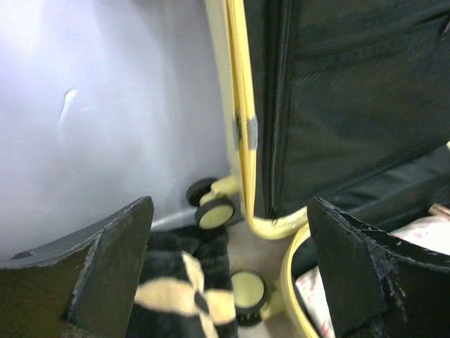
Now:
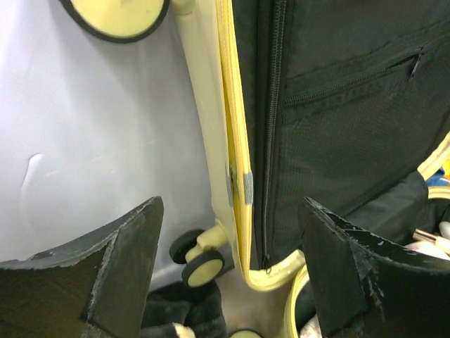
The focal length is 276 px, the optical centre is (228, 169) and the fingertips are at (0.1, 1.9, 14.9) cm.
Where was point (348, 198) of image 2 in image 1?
[363, 162]
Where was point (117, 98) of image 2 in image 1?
[143, 42]
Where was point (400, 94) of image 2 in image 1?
[427, 55]
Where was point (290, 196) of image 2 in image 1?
[299, 151]
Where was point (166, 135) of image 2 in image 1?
[188, 84]
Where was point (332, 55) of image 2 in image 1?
[350, 6]
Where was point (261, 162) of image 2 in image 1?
[270, 112]
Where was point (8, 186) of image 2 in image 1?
[49, 118]
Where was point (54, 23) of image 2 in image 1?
out of view
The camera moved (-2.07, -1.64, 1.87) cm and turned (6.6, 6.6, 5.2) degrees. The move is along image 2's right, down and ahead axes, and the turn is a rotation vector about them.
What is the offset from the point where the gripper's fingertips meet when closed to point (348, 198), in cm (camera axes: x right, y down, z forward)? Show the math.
In image 1: (363, 162)
Lens distortion: small
Corrected for the turn = (363, 162) rotated by (-6.6, -6.6, -5.2) degrees = (326, 183)
Shift in x = 326 - 348 = -22 px
Pixels from centre = 326 - 228 = 98 px
Depth = (focal length · move right - pixels from centre · move ahead) / shift = (276 · (-2.07) - 98 · 1.87) / (-22) = (-571.32 - 183.26) / (-22) = -754.58 / (-22) = 34.3 cm
Right of the camera = (x - centre x) · depth / focal length = (348 - 228) · 34.3 / 276 = 14.9 cm
Down from the camera = (y - centre y) · depth / focal length = (198 - 169) · 34.3 / 276 = 3.6 cm
From the fingertips = (right, down, depth) - fingertips = (14.9, 3.6, 34.3) - (0.1, 1.9, 14.9) = (14.8, 1.7, 19.4) cm
Is that point where the fingertips would close? no
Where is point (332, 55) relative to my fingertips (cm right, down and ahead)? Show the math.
In image 1: (350, 6)
Lens distortion: small
Corrected for the turn = (350, 6) rotated by (-6.6, -6.6, -5.2) degrees = (296, 44)
Shift in x = 296 - 332 = -36 px
Pixels from centre = 296 - 228 = 68 px
Depth = (focal length · move right - pixels from centre · move ahead) / shift = (276 · (-2.07) - 68 · 1.87) / (-36) = (-571.32 - 127.16) / (-36) = -698.48 / (-36) = 19.4 cm
Right of the camera = (x - centre x) · depth / focal length = (332 - 228) · 19.4 / 276 = 7.3 cm
Down from the camera = (y - centre y) · depth / focal length = (55 - 169) · 19.4 / 276 = -8.0 cm
From the fingertips = (right, down, depth) - fingertips = (7.3, -8.0, 19.4) - (0.1, 1.9, 14.9) = (7.2, -9.9, 4.5) cm
Is that point where the fingertips would close? no
